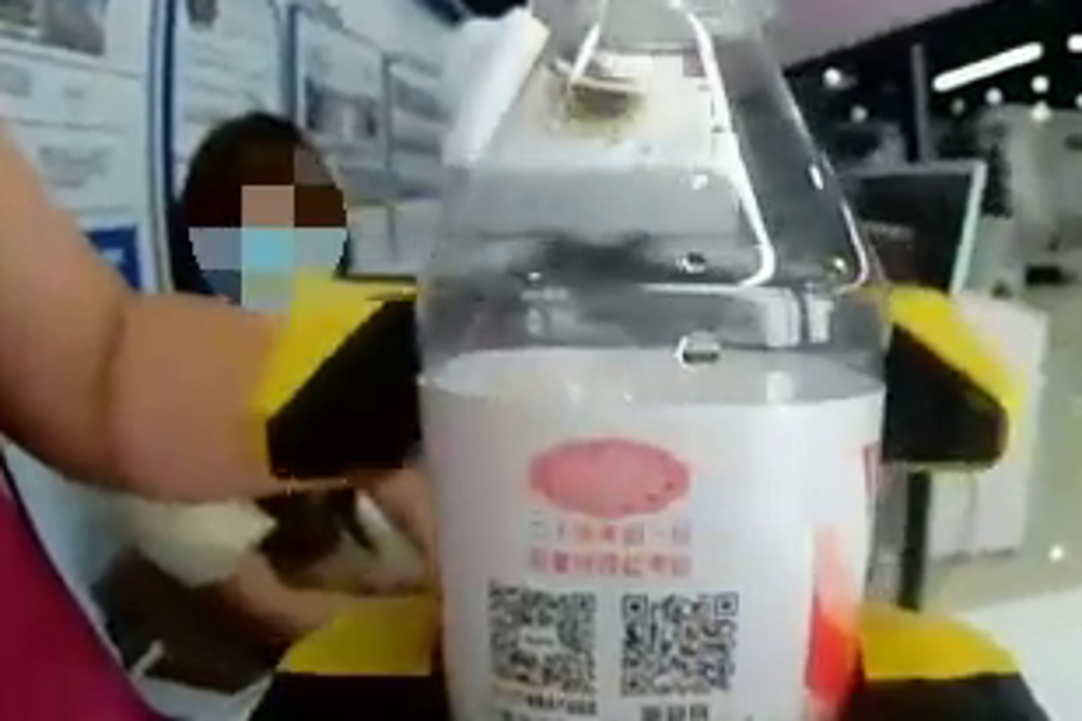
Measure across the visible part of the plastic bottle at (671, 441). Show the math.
Real size: about 4.5 cm
Opposite edges: (428, 441), (877, 441)
Size in the image = 877 - 428 = 449 px
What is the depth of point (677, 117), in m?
0.073
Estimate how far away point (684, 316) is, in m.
0.066
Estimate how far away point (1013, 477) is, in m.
1.934
